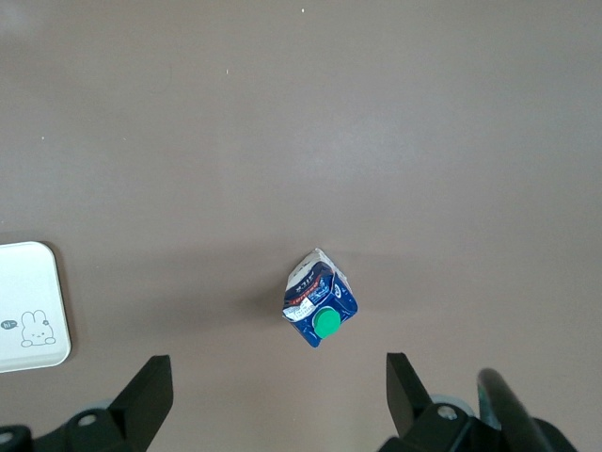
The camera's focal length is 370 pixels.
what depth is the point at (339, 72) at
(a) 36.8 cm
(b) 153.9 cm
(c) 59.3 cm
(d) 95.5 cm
c
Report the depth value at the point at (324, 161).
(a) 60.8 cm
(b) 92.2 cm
a
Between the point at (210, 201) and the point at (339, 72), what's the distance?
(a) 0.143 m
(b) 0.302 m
b
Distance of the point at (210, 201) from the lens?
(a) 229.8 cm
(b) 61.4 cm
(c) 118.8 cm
b
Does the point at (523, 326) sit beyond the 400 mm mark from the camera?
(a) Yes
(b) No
a
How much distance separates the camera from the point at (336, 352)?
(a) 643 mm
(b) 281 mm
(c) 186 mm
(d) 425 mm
a
